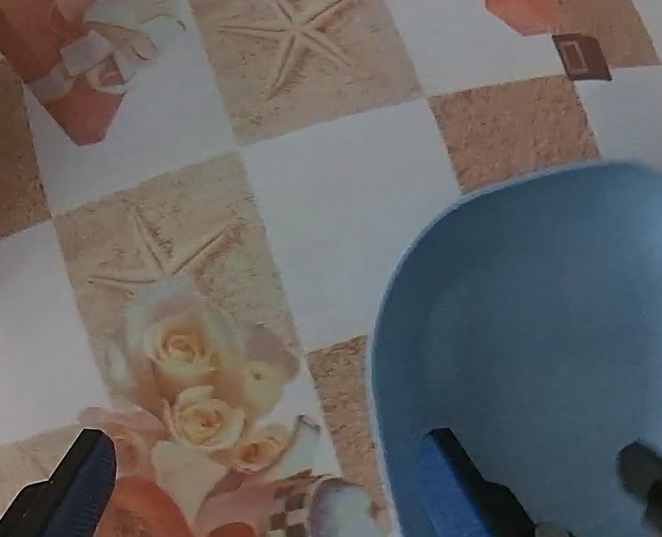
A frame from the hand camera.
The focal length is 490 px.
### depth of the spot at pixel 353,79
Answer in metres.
Roughly 0.183 metres.

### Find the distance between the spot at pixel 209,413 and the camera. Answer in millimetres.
The camera is 175 millimetres from the spot at pixel 209,413.

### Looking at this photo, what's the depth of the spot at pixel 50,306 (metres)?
Its depth is about 0.165 metres.

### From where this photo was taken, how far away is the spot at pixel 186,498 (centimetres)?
The camera is 17.3 centimetres from the spot at pixel 186,498.

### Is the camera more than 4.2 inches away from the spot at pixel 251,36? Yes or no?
yes

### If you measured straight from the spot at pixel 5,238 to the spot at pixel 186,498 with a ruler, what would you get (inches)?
5.1 inches or so.

